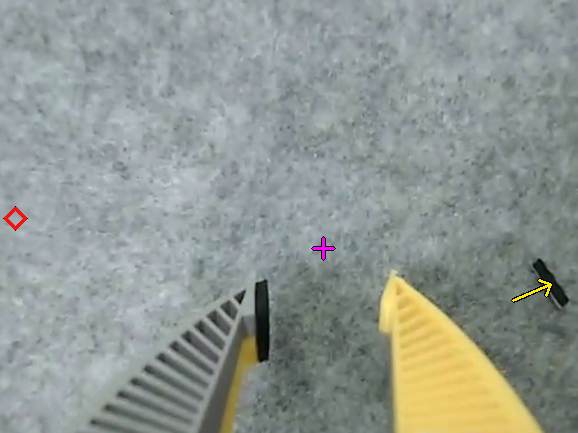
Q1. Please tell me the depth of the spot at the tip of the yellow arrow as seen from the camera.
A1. 0.133 m

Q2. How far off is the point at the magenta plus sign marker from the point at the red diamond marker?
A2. 0.081 m

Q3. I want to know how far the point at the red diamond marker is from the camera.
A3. 0.138 m

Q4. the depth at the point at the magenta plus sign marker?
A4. 0.136 m

